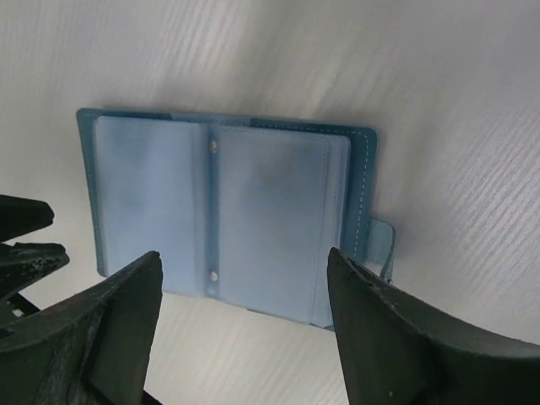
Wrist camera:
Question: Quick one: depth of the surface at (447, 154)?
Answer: It's 16.0 cm away.

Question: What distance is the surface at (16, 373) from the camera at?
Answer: Roughly 5.4 cm.

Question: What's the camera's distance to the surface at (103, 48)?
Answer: Estimated at 20.3 cm.

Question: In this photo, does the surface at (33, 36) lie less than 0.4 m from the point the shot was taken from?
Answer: yes

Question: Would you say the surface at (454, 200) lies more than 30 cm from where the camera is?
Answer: no

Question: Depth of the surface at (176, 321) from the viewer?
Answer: I'd estimate 24.1 cm.

